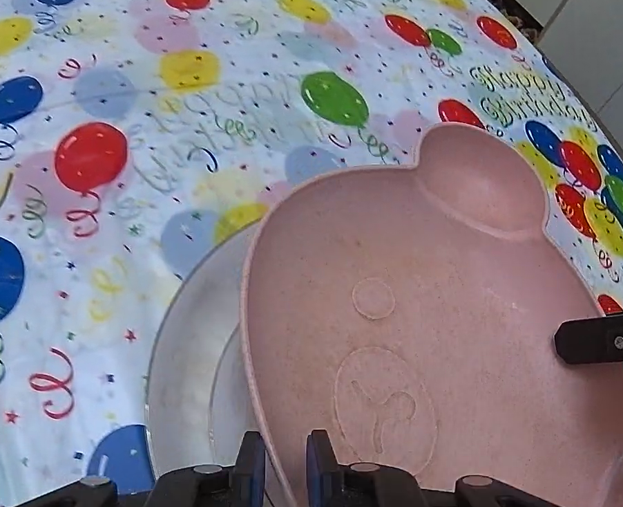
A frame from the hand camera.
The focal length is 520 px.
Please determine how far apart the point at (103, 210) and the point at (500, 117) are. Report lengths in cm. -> 31.5 centimetres
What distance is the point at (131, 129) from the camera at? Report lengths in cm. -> 28.7 centimetres
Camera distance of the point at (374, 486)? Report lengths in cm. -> 9.4 centimetres
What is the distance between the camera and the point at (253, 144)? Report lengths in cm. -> 30.5 centimetres
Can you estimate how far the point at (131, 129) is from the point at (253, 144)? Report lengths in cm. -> 7.3 centimetres
